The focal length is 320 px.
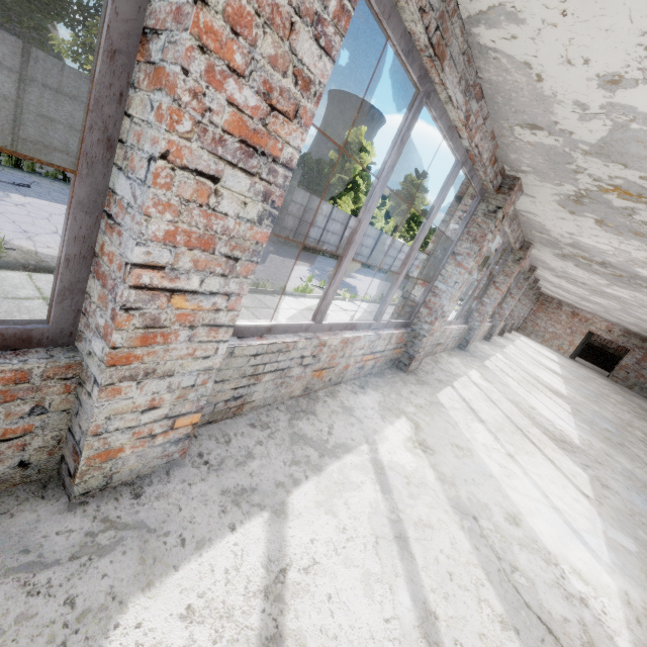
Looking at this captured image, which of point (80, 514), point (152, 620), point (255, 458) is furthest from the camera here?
point (255, 458)

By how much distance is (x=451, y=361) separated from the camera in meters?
7.32

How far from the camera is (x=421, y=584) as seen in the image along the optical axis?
1.97 meters

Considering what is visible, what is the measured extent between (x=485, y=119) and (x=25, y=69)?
14.7m

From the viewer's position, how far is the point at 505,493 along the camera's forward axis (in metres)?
3.29

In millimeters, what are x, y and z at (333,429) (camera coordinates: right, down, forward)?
(90, 991, 3033)

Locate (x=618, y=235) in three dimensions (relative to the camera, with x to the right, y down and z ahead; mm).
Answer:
(4331, -1300, 4754)

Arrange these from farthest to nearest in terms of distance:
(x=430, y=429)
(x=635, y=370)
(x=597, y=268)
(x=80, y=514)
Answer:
(x=635, y=370) → (x=597, y=268) → (x=430, y=429) → (x=80, y=514)

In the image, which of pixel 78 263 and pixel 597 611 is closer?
pixel 78 263

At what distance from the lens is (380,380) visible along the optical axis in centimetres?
457

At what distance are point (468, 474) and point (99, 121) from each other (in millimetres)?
3890

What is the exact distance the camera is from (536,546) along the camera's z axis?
9.04 feet

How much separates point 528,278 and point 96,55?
1364 cm

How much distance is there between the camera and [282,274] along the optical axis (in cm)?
1359

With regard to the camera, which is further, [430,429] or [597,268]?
[597,268]

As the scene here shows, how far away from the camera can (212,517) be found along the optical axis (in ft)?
5.90

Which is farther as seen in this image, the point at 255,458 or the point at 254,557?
the point at 255,458

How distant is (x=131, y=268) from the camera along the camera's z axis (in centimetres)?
121

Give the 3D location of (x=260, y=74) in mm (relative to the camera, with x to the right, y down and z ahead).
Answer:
(-232, -914, 1187)

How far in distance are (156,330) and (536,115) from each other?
11.4ft

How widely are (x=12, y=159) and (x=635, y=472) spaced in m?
18.5

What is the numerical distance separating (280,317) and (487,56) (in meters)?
6.97

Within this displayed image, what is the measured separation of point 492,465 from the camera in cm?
372
